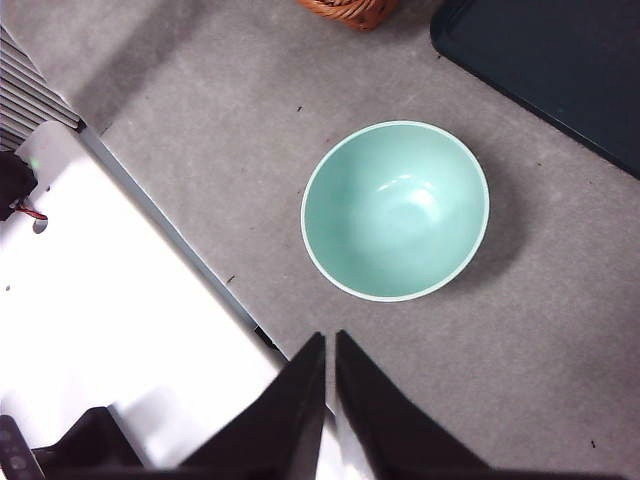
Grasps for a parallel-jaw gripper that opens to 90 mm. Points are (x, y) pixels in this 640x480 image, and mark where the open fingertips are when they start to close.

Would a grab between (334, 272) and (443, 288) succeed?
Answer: No

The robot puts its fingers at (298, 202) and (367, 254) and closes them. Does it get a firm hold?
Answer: No

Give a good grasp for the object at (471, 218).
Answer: [[308, 263], [372, 233]]

